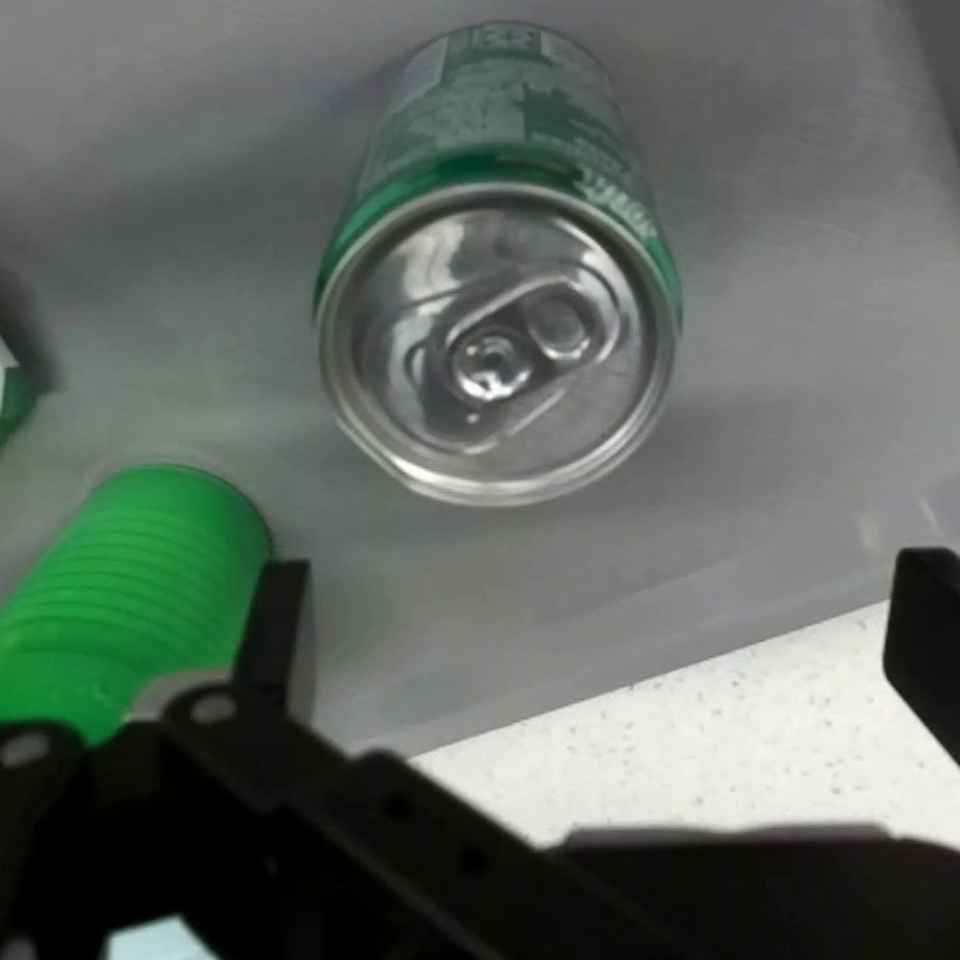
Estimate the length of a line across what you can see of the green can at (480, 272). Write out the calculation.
Physical size ~ 5.2 cm
Endpoints: (318, 329), (655, 212)
Size in the image = sqrt((655 - 318)**2 + (329 - 212)**2) = 357 px
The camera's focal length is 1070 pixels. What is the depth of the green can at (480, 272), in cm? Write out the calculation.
Depth = focal length * physical size / size in the image = 1070 * 5.2 / 357 = 15.6 cm
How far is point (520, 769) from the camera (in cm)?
37.5
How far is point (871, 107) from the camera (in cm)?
23.4
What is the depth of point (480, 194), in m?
0.146
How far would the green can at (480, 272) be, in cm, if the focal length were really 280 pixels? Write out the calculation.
Depth = focal length * physical size / size in the image = 280 * 5.2 / 357 = 4.1 cm
